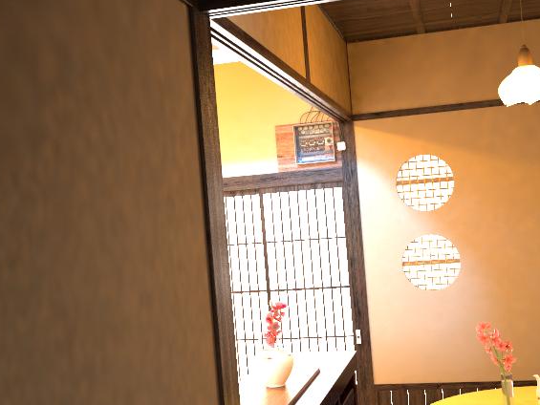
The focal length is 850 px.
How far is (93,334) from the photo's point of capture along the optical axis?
1744mm

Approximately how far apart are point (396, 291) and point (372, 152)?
1065 millimetres

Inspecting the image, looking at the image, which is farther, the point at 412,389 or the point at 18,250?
the point at 412,389

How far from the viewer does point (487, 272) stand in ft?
20.5

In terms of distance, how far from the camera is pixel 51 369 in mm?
1555

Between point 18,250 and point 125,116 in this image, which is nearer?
point 18,250

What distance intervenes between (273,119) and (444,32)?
142cm

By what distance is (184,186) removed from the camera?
242 cm

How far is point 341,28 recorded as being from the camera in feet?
19.6

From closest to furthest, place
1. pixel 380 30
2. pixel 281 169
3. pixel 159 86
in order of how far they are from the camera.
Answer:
1. pixel 159 86
2. pixel 380 30
3. pixel 281 169

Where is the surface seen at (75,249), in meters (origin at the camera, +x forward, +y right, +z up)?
(1.70, -0.39, -0.10)

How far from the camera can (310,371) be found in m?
4.23

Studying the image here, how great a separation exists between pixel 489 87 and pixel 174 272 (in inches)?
177

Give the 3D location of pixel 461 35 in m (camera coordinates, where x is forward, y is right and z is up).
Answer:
(6.29, 1.40, 1.22)

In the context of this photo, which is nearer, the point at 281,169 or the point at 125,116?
the point at 125,116

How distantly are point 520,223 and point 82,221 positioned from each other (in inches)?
196

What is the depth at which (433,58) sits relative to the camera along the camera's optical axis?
633 cm

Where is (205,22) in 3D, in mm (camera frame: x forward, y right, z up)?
(2705, -208, 574)

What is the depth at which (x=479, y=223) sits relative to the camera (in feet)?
20.5

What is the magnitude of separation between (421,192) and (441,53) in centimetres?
1095

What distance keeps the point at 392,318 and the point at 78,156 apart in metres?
4.93

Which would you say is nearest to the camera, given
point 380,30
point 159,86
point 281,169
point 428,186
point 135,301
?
point 135,301

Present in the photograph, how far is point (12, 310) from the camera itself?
144 cm
